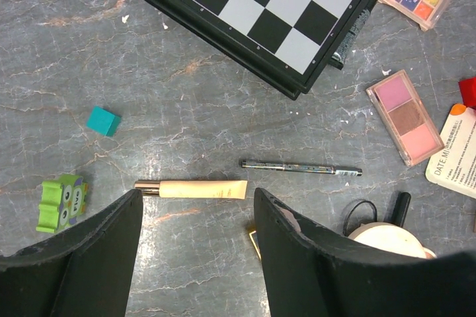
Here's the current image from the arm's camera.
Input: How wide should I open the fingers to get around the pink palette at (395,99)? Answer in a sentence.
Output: The span of the pink palette at (395,99) from edge to edge is 48 mm.
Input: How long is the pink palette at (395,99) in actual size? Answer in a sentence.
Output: The real-world length of the pink palette at (395,99) comes to approximately 104 mm.
